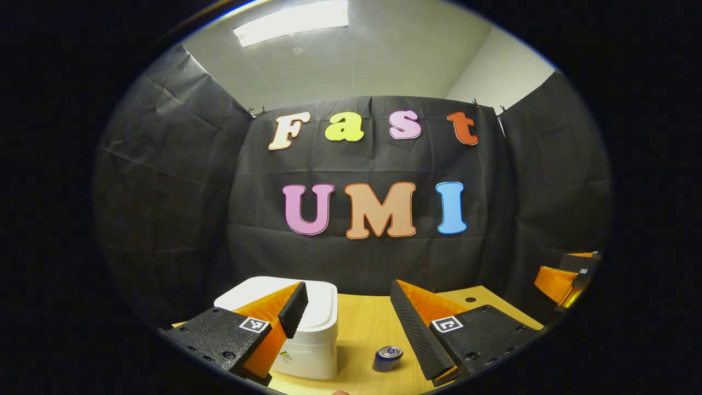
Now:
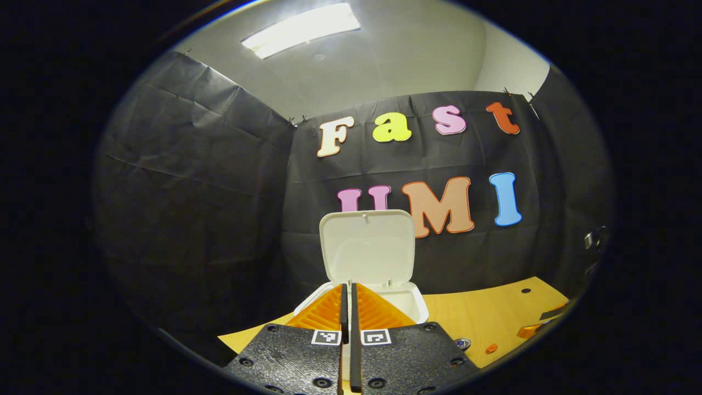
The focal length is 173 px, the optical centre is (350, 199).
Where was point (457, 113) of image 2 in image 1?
[415, 119]
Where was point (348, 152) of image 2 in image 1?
[298, 147]
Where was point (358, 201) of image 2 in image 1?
[302, 198]
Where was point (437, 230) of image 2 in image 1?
[378, 233]
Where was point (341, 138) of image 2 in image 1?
[294, 133]
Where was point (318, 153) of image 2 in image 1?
[269, 146]
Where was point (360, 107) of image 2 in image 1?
[319, 103]
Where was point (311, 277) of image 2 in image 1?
[253, 270]
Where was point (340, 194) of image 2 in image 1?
[285, 189]
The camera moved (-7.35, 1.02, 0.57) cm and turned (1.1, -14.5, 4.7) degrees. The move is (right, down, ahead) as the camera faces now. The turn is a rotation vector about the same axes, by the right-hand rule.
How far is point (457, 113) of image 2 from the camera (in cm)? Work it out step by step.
Match in image 1: (415, 119)
Lens distortion: too large to triangulate
Depth: about 72.9 cm
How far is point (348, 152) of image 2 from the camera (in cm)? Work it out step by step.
Match in image 1: (298, 147)
Lens distortion: too large to triangulate
Depth: about 99.5 cm
